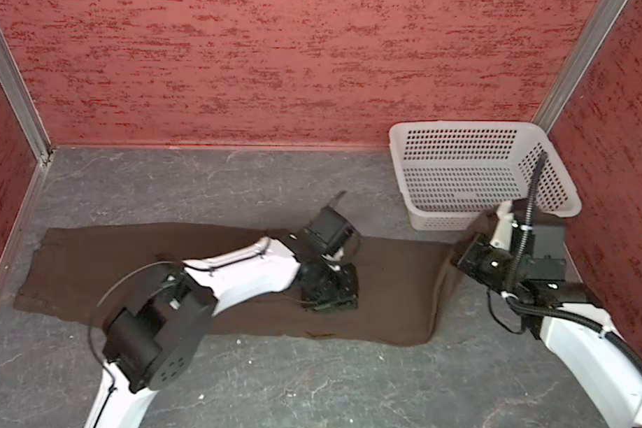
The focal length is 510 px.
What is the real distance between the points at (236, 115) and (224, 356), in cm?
56.1
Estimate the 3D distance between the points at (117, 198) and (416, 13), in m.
0.739
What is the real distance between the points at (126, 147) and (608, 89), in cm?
105.1
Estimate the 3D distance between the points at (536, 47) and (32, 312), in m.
1.143
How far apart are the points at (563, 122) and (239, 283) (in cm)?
93.7
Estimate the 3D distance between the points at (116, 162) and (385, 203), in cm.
63.5
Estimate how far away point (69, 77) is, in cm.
112.2
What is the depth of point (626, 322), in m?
0.940
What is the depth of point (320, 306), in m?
0.857
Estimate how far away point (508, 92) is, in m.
1.145
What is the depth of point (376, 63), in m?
1.082
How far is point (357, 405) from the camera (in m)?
0.857
